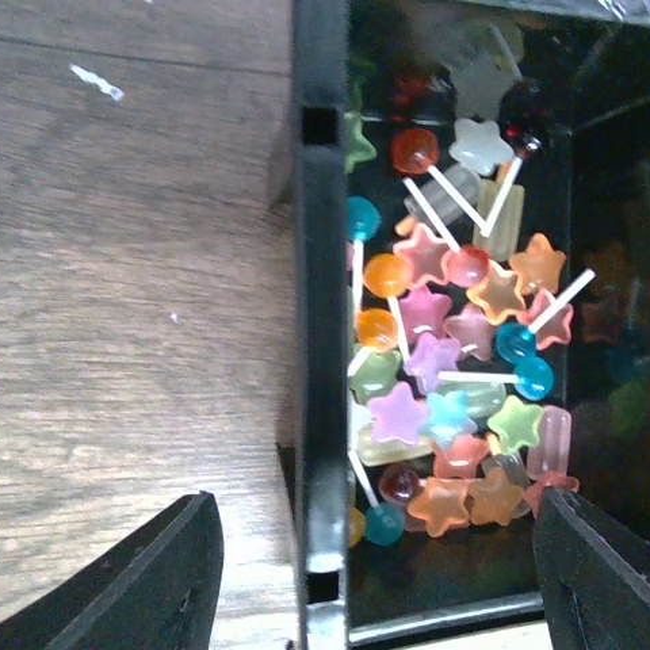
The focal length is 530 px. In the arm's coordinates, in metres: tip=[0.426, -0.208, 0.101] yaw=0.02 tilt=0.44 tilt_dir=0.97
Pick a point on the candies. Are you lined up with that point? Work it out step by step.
Candies: at (446, 406)
Going straight down, the gripper lands at: (365, 500)
Offset right in the picture ≈ 0.045 m
Offset up in the picture ≈ 0.001 m
Picture right, in the arm's axes = (cos(yaw), sin(yaw)) = (cos(0.02), sin(0.02)) = (1.000, 0.020)
Picture up, in the arm's axes = (-sin(yaw), cos(yaw)) = (-0.020, 1.000)
Move = offset right × picture right + offset up × picture up = 0.045 × (1.000, 0.020) + 0.001 × (-0.020, 1.000) = (0.045, 0.002) m
New position = tip + move = (0.426, -0.208) + (0.045, 0.002) = (0.471, -0.206) m
Distance to move = √(0.045² + 0.002²) = 0.045 m
Lined up (within 0.02 m)? 0.045 ≥ 0.02, so no
